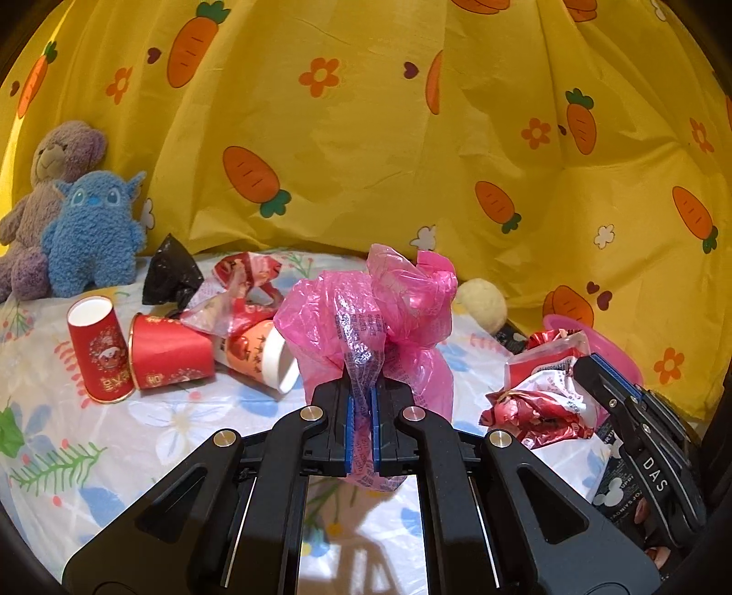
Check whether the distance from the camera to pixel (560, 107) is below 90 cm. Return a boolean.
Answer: true
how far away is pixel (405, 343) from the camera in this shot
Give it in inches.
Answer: 4.0 in
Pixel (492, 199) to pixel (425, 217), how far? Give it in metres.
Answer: 0.246 m
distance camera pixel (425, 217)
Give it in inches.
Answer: 19.7 in
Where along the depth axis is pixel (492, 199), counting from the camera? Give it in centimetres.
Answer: 60.7 cm
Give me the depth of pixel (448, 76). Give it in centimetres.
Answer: 44.9 cm
